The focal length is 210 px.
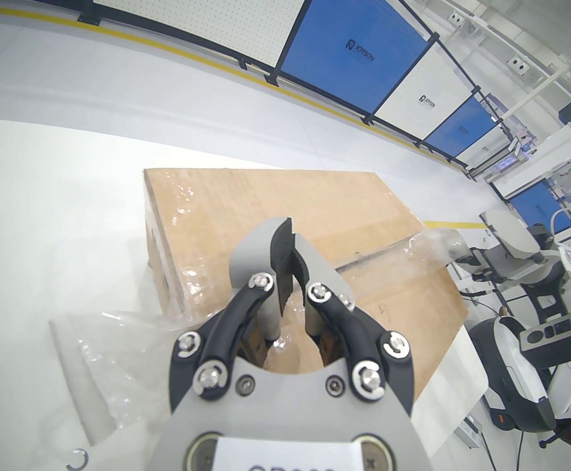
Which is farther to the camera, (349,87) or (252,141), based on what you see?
(349,87)

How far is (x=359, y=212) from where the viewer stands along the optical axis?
0.800 ft

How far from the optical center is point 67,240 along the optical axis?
0.234 meters

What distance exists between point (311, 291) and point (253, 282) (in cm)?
2.5

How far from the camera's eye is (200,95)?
1.494 meters

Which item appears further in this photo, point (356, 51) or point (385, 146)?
point (385, 146)

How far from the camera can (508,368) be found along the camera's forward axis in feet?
3.834

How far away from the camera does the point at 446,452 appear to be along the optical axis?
3.286 ft

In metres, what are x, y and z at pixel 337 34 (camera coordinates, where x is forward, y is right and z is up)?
(1.870, 0.423, 1.866)

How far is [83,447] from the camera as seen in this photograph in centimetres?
16.3

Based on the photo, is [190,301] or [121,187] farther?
[121,187]

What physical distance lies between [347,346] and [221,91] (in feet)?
6.693

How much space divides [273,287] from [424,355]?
7.04 inches

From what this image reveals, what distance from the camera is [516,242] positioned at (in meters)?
0.209

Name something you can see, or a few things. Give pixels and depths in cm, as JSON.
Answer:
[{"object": "box", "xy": [214, 200], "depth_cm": 16.1}]

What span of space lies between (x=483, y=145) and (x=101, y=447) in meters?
5.731

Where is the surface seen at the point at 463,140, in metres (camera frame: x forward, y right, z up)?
(3.667, 3.105, 1.727)

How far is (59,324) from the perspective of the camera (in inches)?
7.77
